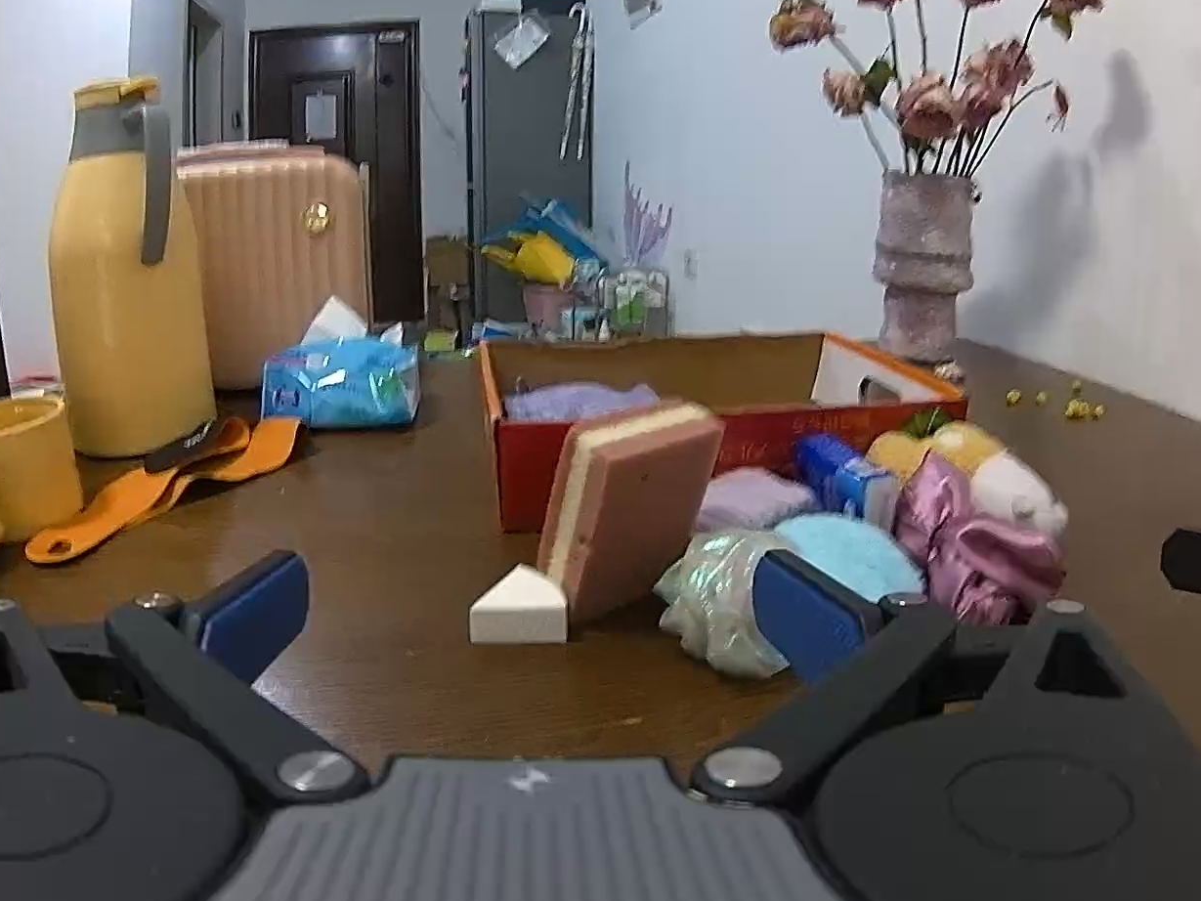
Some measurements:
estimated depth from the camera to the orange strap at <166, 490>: 0.46 metres
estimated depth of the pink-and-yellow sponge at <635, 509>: 0.32 metres
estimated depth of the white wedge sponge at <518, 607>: 0.32 metres
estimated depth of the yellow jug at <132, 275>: 0.51 metres
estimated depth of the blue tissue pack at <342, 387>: 0.60 metres
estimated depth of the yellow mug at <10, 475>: 0.37 metres
